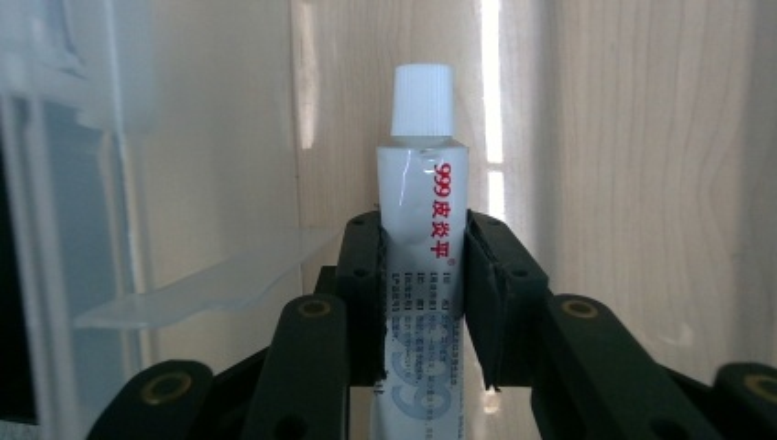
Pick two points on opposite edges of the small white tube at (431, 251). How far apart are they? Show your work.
Actual span ≈ 1.7 cm
Endpoints: (386, 251), (460, 252)
Span in the image = √((460 − 386)² + (252 − 251)²) = 74 px
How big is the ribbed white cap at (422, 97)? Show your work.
Actual span ≈ 1.6 cm
Endpoints: (422, 65), (422, 134)
Span in the image = 134 − 65 = 69 px
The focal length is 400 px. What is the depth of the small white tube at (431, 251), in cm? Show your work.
Depth = focal length × actual span ÷ span in the image = 400 × 1.7 ÷ 74 = 9.2 cm
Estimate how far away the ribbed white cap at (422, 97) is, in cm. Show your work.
Depth = focal length × actual span ÷ span in the image = 400 × 1.6 ÷ 69 = 9.3 cm
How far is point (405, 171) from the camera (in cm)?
8.9
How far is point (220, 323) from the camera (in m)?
0.15
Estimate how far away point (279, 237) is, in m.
0.15
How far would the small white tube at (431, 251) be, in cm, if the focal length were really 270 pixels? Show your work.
Depth = focal length × actual span ÷ span in the image = 270 × 1.7 ÷ 74 = 6.2 cm
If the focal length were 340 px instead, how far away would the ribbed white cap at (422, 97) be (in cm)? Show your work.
Depth = focal length × actual span ÷ span in the image = 340 × 1.6 ÷ 69 = 7.9 cm
